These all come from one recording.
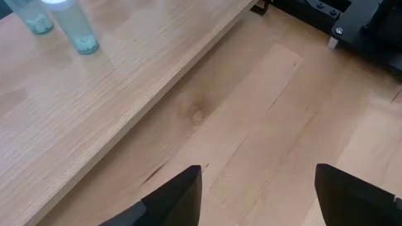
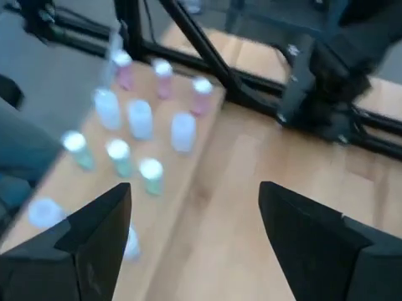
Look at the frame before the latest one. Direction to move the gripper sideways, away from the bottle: right.
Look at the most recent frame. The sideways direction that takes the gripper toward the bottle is left.
